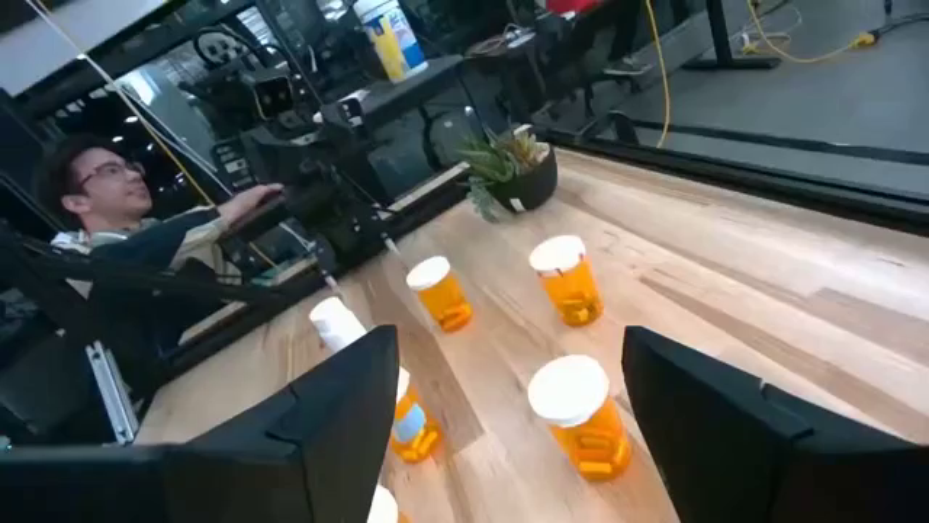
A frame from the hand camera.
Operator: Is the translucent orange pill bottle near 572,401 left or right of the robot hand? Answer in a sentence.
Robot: With respect to the fingers, the translucent orange pill bottle near 572,401 is located on the right.
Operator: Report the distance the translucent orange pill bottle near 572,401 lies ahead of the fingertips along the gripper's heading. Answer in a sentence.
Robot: In the pointing direction, the distance still to close between the jaws and the translucent orange pill bottle near 572,401 is 0.12 m.
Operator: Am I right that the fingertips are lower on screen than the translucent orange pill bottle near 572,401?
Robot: No.
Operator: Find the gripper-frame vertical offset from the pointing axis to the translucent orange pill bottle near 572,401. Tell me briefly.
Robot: It's 0.10 m down in the gripper's frame.
